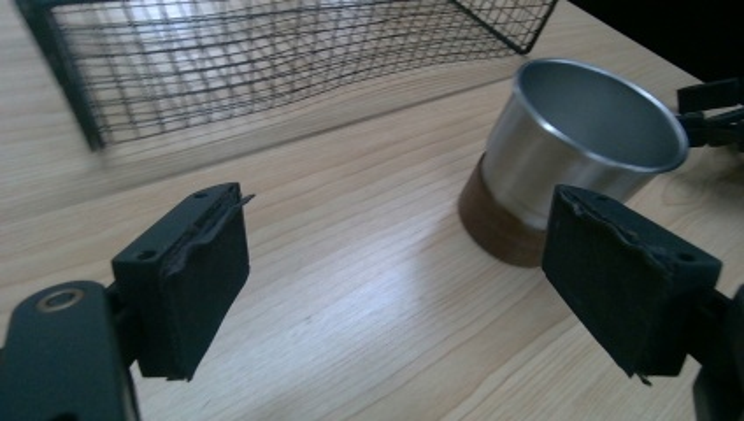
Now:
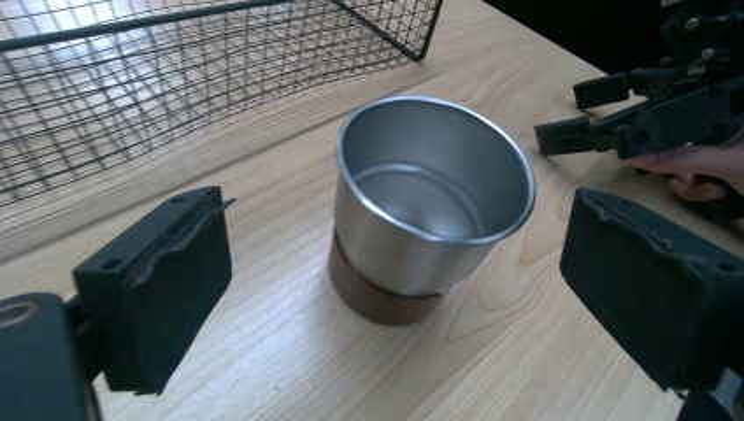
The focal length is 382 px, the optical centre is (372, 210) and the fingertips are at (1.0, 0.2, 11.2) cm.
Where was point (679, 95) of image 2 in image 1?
out of view
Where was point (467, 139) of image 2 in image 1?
[609, 105]
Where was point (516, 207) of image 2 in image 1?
[664, 156]
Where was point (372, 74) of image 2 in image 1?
[478, 61]
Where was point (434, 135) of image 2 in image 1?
[575, 100]
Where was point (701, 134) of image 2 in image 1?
out of view
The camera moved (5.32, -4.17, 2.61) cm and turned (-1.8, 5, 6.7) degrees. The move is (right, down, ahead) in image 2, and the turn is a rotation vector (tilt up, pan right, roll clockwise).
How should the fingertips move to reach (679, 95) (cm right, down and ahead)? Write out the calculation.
Same point in image 1: out of view, so can't triangulate
Depth ≈ 23.3 cm
Right of the camera ≈ 19.0 cm
Down from the camera ≈ -7.1 cm
Offset = (right, down, depth) - fingertips = (19.0, -7.1, 23.3) - (1.0, 0.2, 11.2) = (18.0, -7.3, 12.1) cm
Between the fingers? no
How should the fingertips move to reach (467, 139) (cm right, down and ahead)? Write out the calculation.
Same point in image 1: (609, 105)
Lens distortion: small
With the camera's turn undone = (609, 105) rotated by (1.8, -5, -6.7) degrees = (553, 73)
Parallax in x = 553 - 467 = 86 px
Pixels from centre = 553 - 372 = 181 px
Depth = (focal length × move right - pixels from centre × move ahead) / parallax = (382 × 5.32 - 181 × 2.61) / 86 = (2032.24 - 472.41) / 86 = 1559.83 / 86 = 18.1 cm
Right of the camera = (x - centre x) × depth / focal length = (467 - 372) × 18.1 / 382 = 4.5 cm
Down from the camera = (y - centre y) × depth / focal length = (139 - 210) × 18.1 / 382 = -3.4 cm
Offset = (right, down, depth) - fingertips = (4.5, -3.4, 18.1) - (1.0, 0.2, 11.2) = (3.5, -3.6, 6.9) cm
Between the fingers? no
